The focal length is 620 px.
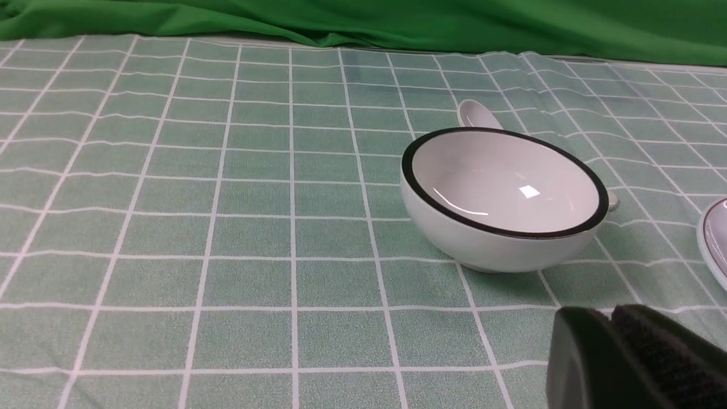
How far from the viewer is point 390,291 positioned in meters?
0.332

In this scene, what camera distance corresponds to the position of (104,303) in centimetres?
30.3

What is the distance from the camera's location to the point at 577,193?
1.147 feet

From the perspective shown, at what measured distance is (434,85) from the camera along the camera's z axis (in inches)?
22.00

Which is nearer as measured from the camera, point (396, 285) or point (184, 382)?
point (184, 382)

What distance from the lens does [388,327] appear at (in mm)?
310

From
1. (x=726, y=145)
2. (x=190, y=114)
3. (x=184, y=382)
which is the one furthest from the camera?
(x=726, y=145)

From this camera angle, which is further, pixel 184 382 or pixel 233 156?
pixel 233 156

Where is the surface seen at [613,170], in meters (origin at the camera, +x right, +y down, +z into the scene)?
(0.186, -0.026, 0.461)

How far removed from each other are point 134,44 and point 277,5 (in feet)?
0.453

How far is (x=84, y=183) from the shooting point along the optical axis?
381mm

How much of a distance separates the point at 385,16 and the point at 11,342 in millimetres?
456

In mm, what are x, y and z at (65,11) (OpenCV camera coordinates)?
(-261, -169, 542)

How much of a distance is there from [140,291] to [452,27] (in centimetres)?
43.3

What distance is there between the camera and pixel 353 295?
327 millimetres

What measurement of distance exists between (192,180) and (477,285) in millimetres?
191

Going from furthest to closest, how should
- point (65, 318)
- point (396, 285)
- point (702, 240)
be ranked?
point (702, 240)
point (396, 285)
point (65, 318)

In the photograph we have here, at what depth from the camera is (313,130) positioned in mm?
470

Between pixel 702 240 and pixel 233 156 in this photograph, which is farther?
pixel 233 156

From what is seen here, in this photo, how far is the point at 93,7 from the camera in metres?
0.548

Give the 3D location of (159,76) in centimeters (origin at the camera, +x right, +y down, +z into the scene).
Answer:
(-17.0, -10.7, 51.3)

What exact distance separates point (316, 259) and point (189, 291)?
7.1 centimetres

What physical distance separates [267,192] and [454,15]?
328 millimetres
